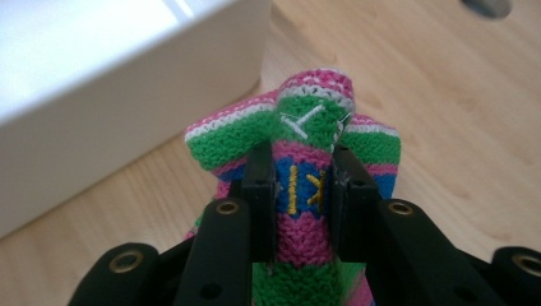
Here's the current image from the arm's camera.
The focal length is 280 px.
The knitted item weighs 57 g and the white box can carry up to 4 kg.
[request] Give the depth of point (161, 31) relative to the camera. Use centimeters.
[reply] 11.0 centimetres
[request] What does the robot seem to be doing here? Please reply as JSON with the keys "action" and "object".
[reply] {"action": "gripping", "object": "colourful knitted item"}
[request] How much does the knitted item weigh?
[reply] 57 g
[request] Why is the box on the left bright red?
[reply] It's white, not red.
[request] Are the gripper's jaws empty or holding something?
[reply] They are holding a knitted item between them.
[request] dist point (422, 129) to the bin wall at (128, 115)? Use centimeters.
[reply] 19.8 centimetres
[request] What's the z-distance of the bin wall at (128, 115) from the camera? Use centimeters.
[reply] 13.5 centimetres
